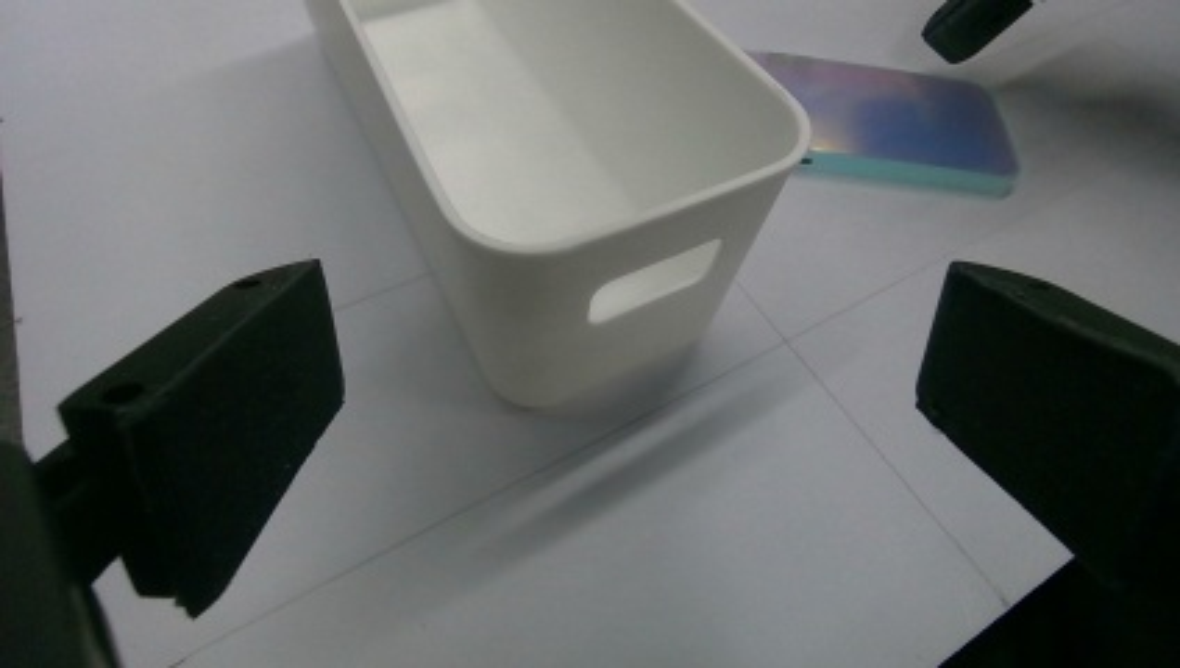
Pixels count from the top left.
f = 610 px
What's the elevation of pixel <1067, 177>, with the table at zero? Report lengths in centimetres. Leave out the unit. 0.0
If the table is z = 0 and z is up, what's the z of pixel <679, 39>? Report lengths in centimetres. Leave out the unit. 8.5
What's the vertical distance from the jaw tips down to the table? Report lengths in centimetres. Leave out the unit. 10.6
